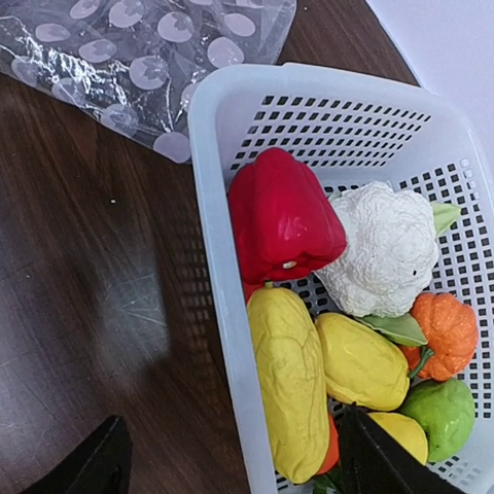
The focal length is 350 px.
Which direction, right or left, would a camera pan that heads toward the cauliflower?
Right.

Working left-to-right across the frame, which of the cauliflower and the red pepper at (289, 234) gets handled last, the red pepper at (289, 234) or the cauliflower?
The cauliflower.

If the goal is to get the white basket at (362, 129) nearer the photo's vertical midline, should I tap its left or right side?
Right.

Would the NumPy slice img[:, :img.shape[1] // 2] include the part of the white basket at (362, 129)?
No.

